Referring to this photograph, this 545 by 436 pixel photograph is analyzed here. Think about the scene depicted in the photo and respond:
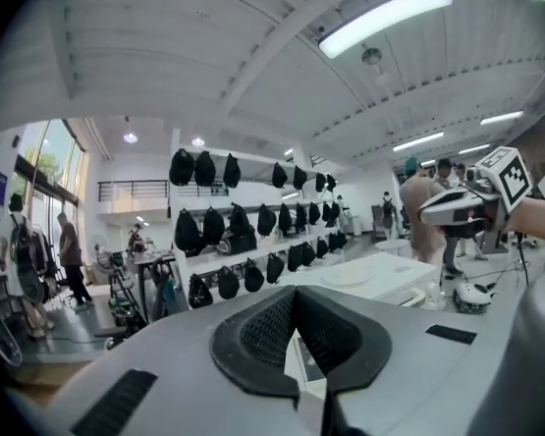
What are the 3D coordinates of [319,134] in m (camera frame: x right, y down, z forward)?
(0.949, -1.761, 2.733)

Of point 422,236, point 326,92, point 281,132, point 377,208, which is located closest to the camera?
point 422,236

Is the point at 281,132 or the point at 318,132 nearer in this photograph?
the point at 281,132

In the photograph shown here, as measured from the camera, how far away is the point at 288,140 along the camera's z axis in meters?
2.476

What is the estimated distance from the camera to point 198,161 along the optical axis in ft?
3.206

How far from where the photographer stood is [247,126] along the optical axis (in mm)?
1954

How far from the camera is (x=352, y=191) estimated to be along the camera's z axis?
5.082 meters

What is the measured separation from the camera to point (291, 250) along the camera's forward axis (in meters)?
1.407

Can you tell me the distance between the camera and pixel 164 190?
575.1cm

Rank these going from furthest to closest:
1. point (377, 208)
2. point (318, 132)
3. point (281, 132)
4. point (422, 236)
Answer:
point (377, 208) > point (318, 132) > point (281, 132) > point (422, 236)

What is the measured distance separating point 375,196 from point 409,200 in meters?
4.141

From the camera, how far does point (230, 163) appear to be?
43.83 inches

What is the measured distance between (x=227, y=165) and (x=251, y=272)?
2.766ft

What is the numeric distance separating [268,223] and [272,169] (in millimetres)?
721

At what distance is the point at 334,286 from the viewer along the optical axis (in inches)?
13.69

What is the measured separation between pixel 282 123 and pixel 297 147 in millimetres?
549

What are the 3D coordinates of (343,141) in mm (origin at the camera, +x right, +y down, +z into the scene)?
(1668, -1850, 3077)

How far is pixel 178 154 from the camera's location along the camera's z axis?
889 millimetres

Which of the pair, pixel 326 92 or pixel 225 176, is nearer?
pixel 225 176

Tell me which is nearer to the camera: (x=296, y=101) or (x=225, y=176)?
(x=225, y=176)

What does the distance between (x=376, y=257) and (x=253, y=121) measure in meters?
2.330

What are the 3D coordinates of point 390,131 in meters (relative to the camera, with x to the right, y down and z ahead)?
(2.731, -2.080, 2.542)

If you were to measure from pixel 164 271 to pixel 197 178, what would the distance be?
0.775 m
